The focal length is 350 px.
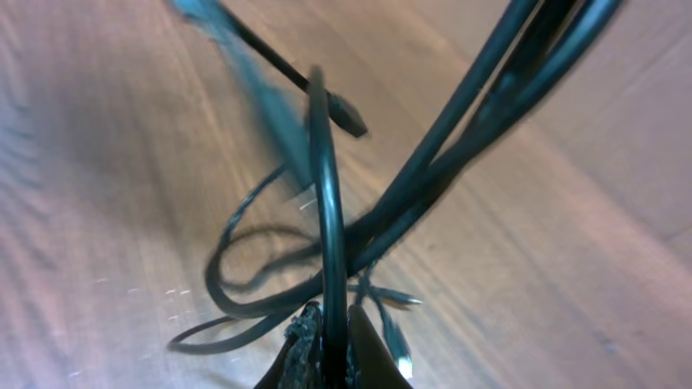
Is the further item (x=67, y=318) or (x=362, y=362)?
(x=67, y=318)

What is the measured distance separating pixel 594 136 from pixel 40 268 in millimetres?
560

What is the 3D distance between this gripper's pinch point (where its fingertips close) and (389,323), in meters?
0.202

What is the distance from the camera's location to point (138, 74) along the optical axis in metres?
0.390

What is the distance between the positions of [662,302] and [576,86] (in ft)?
0.803

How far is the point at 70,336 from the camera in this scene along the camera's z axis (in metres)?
0.239

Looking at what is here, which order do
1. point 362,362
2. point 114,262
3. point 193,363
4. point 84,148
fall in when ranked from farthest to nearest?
1. point 84,148
2. point 114,262
3. point 193,363
4. point 362,362

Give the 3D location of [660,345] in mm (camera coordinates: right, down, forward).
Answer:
(282, 136, 309)

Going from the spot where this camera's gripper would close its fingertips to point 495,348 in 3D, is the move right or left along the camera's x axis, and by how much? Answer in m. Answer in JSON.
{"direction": "right", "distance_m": 0.124}

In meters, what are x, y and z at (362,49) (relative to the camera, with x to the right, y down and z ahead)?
(0.027, -0.201, 0.489)

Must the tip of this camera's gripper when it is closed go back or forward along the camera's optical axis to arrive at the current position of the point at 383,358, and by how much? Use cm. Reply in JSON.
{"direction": "back", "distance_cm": 3.1}

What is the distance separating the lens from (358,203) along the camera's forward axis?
13.41 inches

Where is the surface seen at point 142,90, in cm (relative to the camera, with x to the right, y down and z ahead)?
(-21.8, -11.1, 37.7)

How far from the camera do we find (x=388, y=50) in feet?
1.640

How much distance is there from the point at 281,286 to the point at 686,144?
16.18 inches

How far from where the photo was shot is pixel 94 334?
242 millimetres

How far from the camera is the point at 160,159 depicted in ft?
1.086

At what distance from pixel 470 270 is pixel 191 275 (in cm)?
24.0

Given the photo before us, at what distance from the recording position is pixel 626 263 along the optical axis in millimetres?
355

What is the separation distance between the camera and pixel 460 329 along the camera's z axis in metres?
0.287

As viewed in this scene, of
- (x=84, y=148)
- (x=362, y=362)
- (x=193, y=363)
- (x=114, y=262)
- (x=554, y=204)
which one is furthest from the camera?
(x=554, y=204)

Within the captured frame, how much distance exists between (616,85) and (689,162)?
0.337 feet

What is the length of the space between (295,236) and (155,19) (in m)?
0.360

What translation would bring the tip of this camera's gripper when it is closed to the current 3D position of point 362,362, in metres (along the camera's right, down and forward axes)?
(0.004, -0.005, -0.032)

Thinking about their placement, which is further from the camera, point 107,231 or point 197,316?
point 107,231

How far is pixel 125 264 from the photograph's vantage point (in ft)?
0.892

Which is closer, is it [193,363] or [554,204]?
[193,363]
